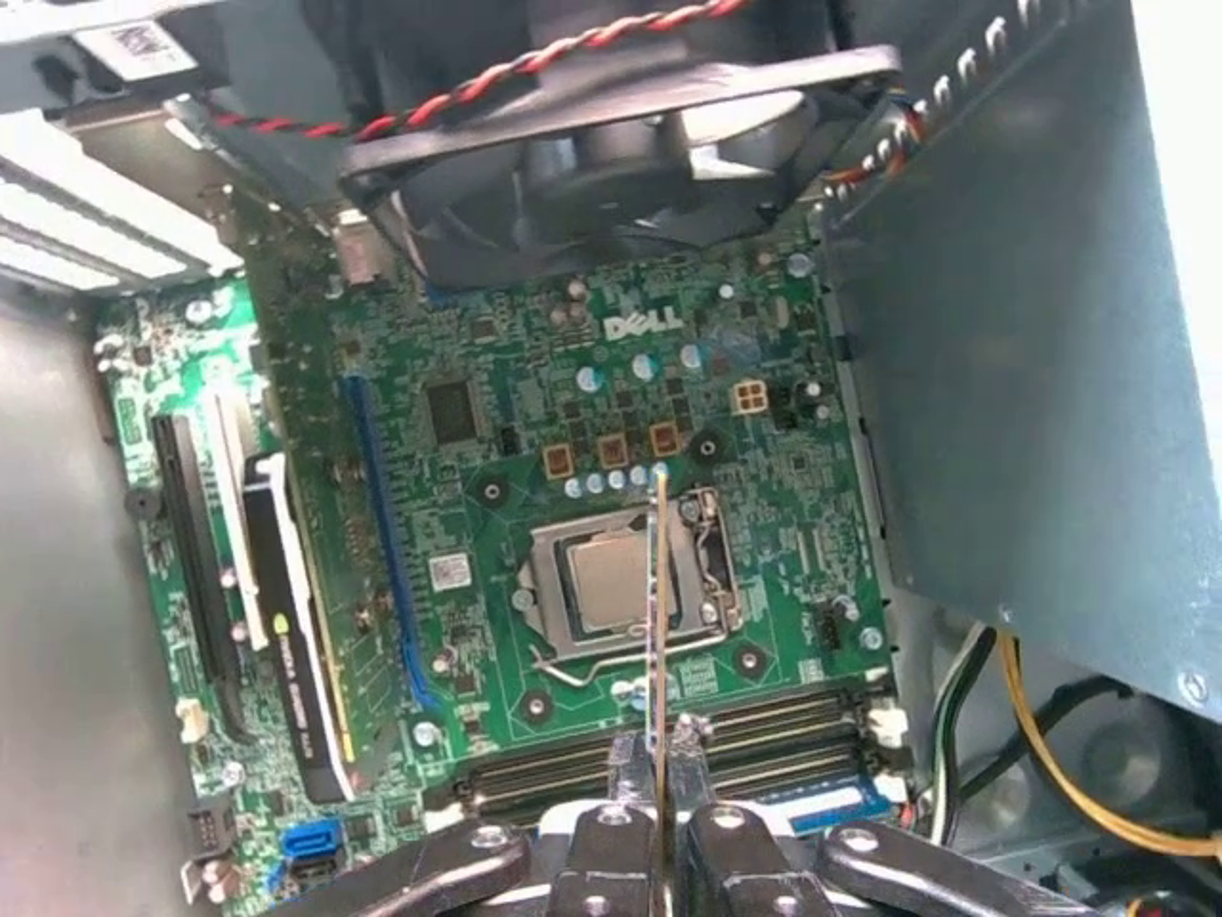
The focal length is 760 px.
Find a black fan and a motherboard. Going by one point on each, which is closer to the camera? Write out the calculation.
Black fan: at (655, 144), depth: about 14.7 cm
Motherboard: at (388, 476), depth: about 25.7 cm
Depths: 14.7 < 25.7
Answer: black fan
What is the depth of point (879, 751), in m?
0.25
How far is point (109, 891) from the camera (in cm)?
21.3
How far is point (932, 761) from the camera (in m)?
0.26
